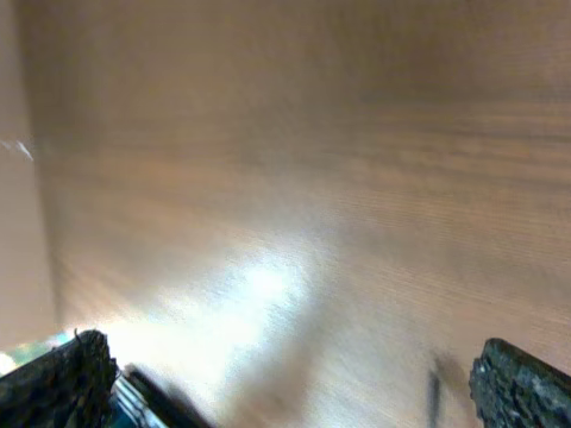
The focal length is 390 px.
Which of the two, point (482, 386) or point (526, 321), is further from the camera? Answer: Point (526, 321).
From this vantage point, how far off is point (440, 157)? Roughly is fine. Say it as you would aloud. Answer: Twenty-two centimetres.
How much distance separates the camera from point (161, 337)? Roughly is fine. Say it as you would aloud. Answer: Fifty-one centimetres.
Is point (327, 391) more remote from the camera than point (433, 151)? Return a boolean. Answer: True
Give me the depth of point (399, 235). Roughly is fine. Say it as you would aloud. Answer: Twenty-four centimetres.
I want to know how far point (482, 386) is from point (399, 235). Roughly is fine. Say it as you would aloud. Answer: Sixteen centimetres.
